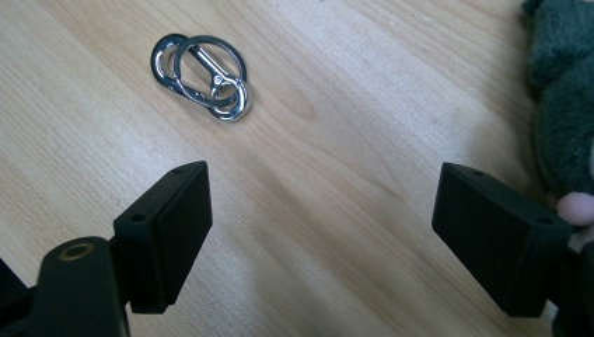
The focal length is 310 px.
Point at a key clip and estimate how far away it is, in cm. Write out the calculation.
Position in the image: (227, 108)
Edges: (158, 42), (248, 95)
Apparent span = √((248 - 158)² + (95 - 42)²) = 104 px
Actual span ≈ 4.5 cm
Distance from the camera = focal length · actual span / apparent span = 310 · 4.5 / 104 = 13.4 cm
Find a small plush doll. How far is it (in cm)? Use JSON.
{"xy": [559, 17], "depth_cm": 10.4}
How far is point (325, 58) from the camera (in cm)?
12.9
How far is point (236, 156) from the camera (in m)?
0.127
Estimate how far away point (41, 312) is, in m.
0.048
